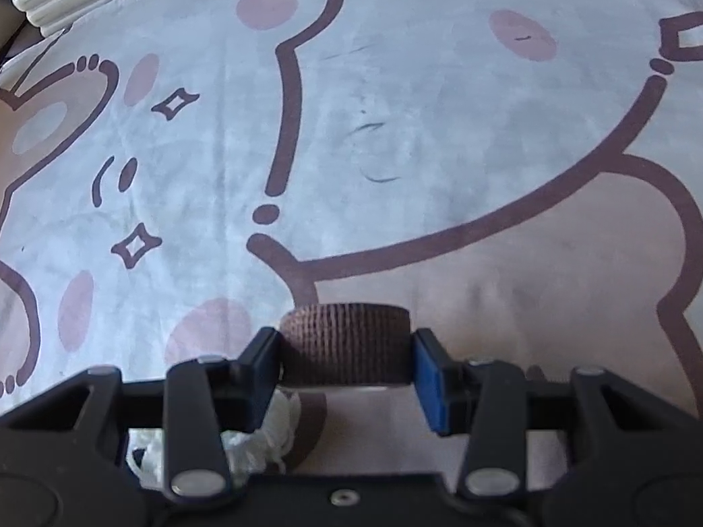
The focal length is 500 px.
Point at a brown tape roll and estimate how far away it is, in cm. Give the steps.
Position in the image: (344, 343)
Edges: (281, 345), (411, 343)
Apparent span = sqrt((411 - 281)^2 + (345 - 343)^2) = 130 px
Real span: about 3.6 cm
Distance from the camera = focal length * real span / apparent span = 500 * 3.6 / 130 = 13.8 cm
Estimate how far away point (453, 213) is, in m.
0.229
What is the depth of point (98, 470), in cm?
5.3
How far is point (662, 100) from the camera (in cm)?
22.4
